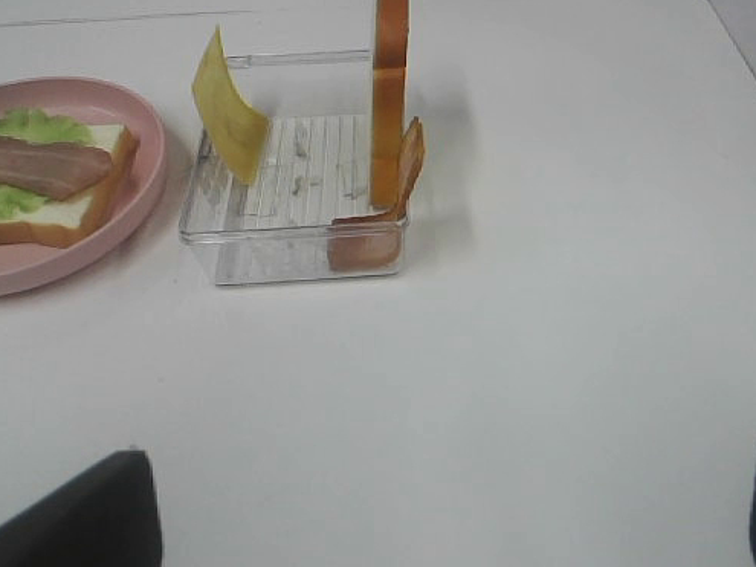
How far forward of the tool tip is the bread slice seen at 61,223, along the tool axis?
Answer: Roughly 369 mm.
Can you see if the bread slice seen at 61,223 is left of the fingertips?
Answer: yes
